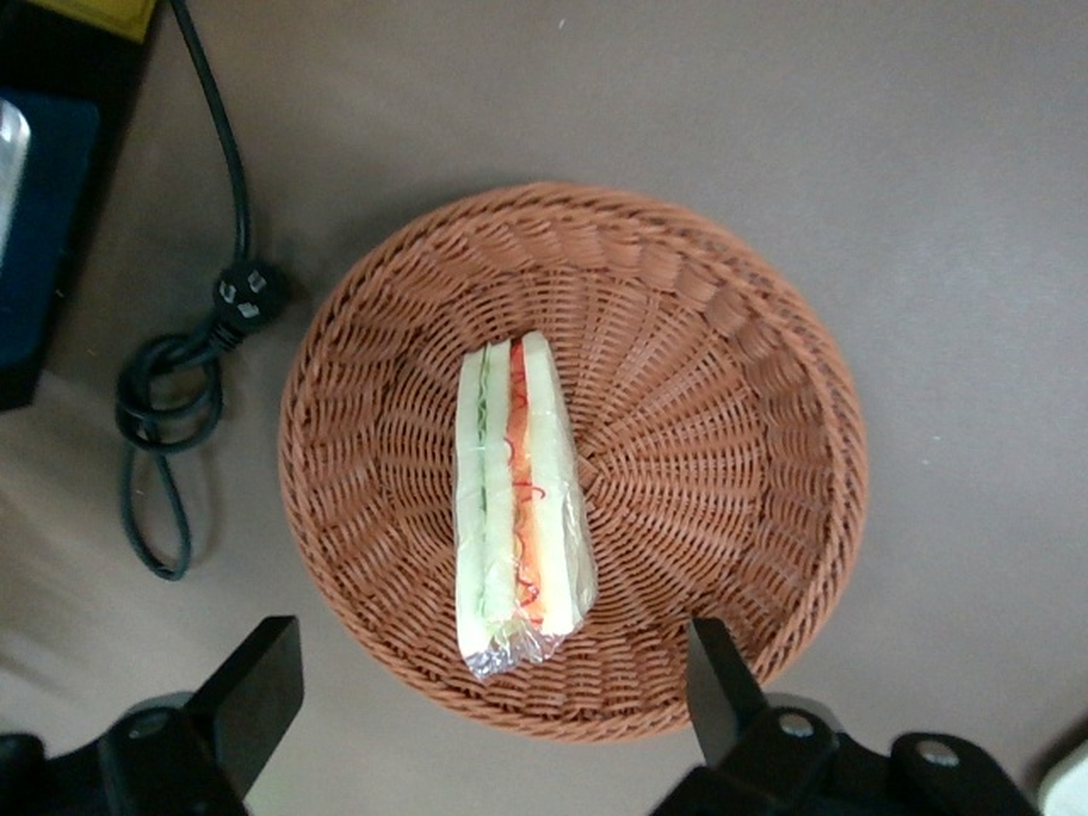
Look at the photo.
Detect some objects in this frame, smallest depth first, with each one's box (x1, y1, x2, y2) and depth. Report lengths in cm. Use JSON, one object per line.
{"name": "wrapped sandwich", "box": [454, 332, 597, 680], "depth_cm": 27.7}
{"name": "brown wicker basket", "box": [280, 184, 867, 741], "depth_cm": 34.9}
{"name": "black power cord", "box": [116, 0, 287, 581], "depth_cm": 36.1}

